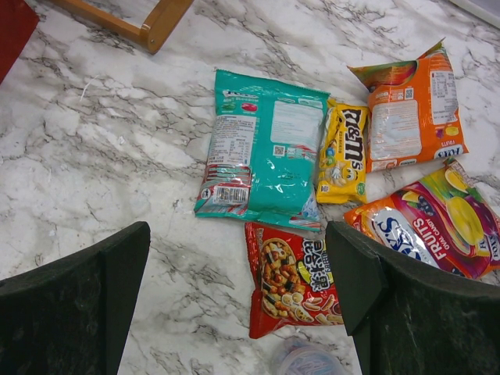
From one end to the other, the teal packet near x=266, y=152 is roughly 16.7 centimetres.
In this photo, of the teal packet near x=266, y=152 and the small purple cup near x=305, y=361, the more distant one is the teal packet.
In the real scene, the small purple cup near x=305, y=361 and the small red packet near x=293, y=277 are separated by 7.3 centimetres, point to point.
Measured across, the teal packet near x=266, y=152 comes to 11.9 centimetres.
